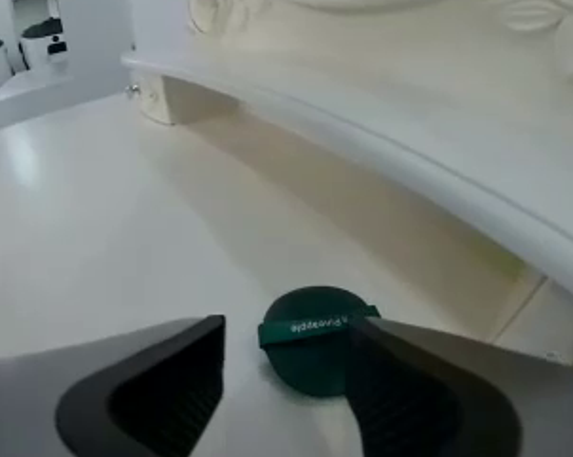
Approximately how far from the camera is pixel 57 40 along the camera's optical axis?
5.185 feet

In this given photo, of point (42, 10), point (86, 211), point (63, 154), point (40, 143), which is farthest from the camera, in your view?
point (42, 10)

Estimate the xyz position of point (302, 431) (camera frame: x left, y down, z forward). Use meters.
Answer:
(-0.006, 0.081, 0.106)

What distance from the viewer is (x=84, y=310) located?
14.4cm

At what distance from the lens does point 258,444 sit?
0.102 metres

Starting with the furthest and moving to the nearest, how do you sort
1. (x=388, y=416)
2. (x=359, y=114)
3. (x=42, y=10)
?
(x=42, y=10)
(x=359, y=114)
(x=388, y=416)

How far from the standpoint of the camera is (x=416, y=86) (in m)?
0.170

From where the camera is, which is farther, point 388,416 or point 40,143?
point 40,143

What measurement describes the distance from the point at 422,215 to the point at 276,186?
4.60 inches

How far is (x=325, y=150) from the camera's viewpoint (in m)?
0.282

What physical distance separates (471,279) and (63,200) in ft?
1.058

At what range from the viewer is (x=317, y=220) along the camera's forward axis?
0.202 metres

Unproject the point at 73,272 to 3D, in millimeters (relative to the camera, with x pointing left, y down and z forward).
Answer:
(137, 33, 163)

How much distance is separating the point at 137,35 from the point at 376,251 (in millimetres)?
1093

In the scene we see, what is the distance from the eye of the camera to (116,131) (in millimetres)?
340

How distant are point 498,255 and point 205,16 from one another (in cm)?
45.3

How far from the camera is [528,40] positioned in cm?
11.1

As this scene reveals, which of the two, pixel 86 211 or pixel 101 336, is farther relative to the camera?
pixel 86 211

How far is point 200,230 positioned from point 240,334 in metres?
0.084

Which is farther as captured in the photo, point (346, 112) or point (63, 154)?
point (63, 154)

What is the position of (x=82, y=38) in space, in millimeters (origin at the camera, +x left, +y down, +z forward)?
(739, -650, 750)

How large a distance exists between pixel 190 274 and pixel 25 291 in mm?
113

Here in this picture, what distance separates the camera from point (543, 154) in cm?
9.1
